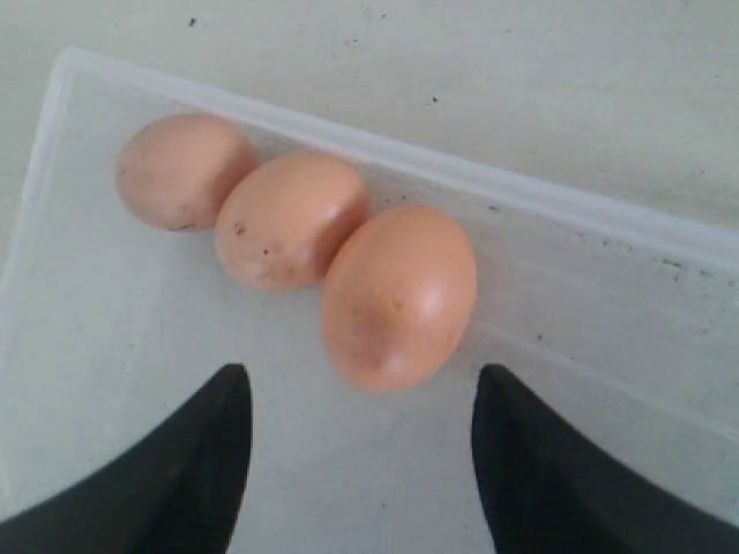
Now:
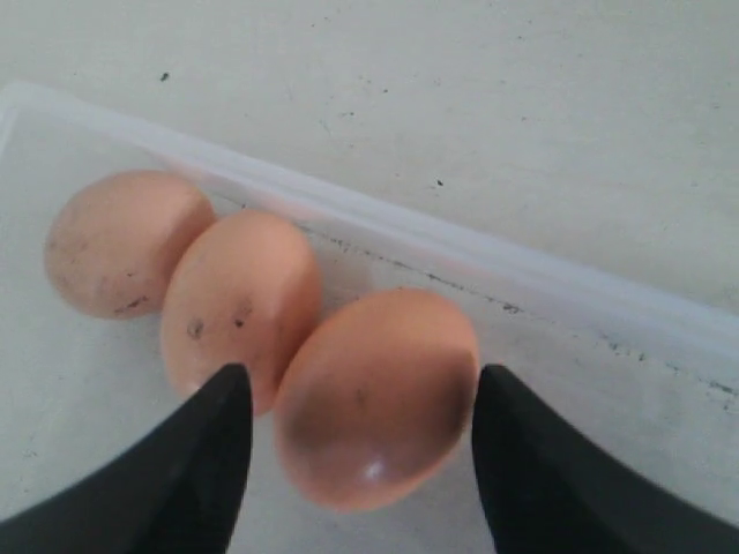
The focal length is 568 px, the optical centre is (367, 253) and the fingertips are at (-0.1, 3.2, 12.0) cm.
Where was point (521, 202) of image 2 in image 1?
[507, 111]
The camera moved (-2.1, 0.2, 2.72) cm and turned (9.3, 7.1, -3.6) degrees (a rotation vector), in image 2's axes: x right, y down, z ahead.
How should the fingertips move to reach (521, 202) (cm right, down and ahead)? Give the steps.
Match in image 1: (507, 111)
Lens distortion: small
Without the rotation = (507, 111) rotated by (-9.3, -7.1, 3.6) degrees = (437, 214)
Disparity in x = 437 − 521 = -84 px
Pixels from centre = 437 − 367 = 70 px
Depth = (focal length × move right − pixels from centre × move ahead) / disparity = (568 × (-2.1) − 70 × 2.72) / (-84) = (-1192.8 − 190.4) / (-84) = -1383.2 / (-84) = 16.5 cm
Right of the camera = (x − centre x) × depth / focal length = (521 − 367) × 16.5 / 568 = 4.5 cm
Down from the camera = (y − centre y) × depth / focal length = (202 − 253) × 16.5 / 568 = -1.5 cm
From the fingertips = (right, down, depth) − fingertips = (4.5, -1.5, 16.5) − (-0.1, 3.2, 12.0) = (4.6, -4.7, 4.5) cm
Between the fingers? no
